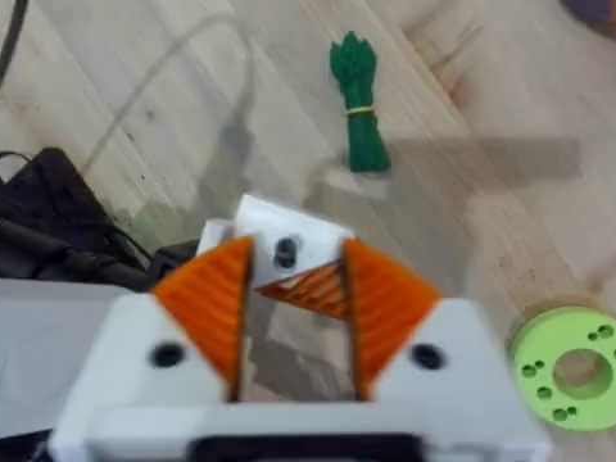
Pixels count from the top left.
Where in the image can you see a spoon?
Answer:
I don't see any spoon in this image.
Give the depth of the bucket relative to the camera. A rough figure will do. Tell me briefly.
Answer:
I'd need a view that shows the bucket, and this one doesn't.
